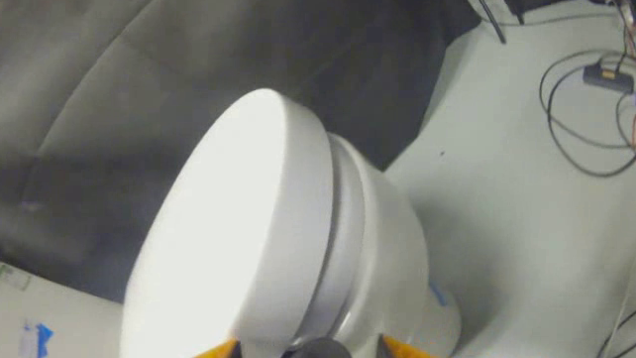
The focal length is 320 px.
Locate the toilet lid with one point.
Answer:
[224, 249]

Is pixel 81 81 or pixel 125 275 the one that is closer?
pixel 81 81

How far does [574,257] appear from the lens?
12.56 inches

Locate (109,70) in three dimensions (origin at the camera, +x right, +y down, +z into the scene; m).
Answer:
(-0.401, -0.261, 0.511)

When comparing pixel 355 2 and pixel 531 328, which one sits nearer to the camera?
pixel 531 328

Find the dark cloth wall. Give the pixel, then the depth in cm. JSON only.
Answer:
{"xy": [164, 31], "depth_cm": 51.6}

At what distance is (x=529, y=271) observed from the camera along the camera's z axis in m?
0.362

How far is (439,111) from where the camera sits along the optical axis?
2.383ft

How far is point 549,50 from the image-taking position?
1.810 feet

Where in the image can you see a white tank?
(6, 338)

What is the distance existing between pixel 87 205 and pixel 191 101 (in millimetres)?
370

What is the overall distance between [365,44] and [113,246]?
813 millimetres

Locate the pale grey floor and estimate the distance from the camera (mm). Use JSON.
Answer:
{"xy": [531, 209], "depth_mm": 419}

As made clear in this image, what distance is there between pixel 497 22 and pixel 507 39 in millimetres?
125

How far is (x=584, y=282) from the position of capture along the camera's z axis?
0.285 metres

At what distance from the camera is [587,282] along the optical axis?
0.282 meters

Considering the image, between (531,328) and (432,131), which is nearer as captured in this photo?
(531,328)

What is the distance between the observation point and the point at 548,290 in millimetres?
321

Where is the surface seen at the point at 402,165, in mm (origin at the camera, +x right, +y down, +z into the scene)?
(189, -39, 711)

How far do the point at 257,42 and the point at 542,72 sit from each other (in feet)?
1.943

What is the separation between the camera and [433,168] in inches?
25.03
